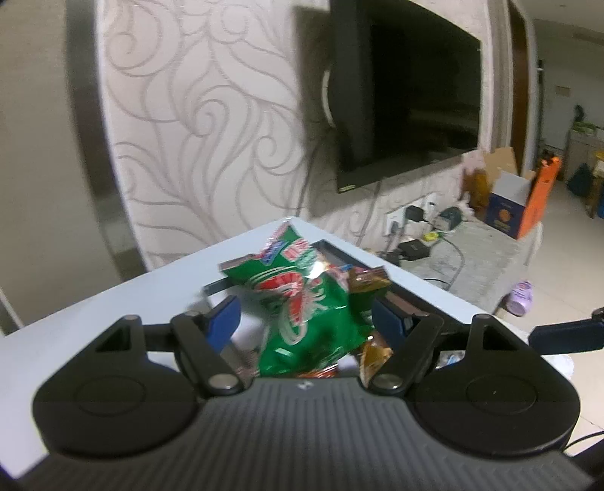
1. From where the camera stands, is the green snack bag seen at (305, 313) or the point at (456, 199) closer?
the green snack bag seen at (305, 313)
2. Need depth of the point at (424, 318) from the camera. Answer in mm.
95 mm
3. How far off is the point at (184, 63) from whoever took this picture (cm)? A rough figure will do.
41 cm
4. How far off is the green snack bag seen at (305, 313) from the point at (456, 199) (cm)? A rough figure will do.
136 cm
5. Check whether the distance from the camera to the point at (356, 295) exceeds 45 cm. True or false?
false
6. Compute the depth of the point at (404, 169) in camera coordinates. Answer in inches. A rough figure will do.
31 in
